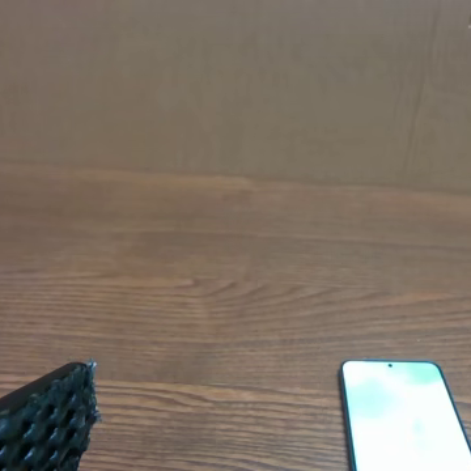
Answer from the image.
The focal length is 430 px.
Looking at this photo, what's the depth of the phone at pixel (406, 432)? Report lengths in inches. 10.8
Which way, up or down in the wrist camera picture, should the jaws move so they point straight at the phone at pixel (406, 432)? down
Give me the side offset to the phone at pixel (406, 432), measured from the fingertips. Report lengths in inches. right by 2.7
